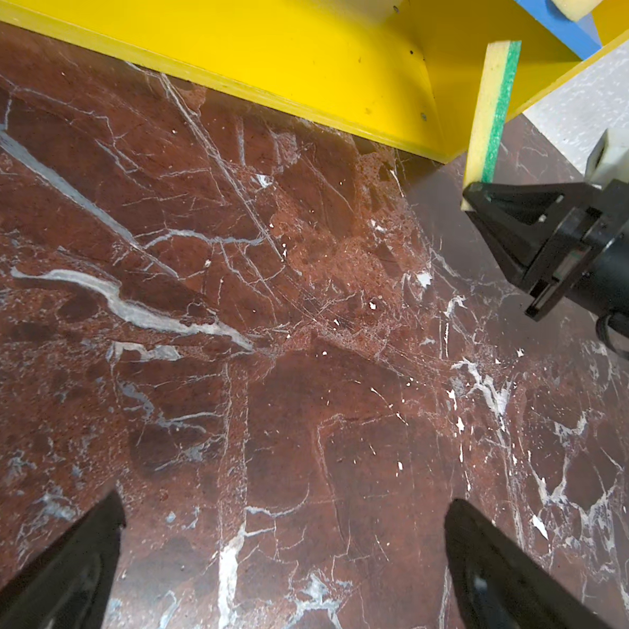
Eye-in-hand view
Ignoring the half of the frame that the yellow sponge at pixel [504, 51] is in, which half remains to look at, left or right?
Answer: Left
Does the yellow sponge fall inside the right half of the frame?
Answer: Yes
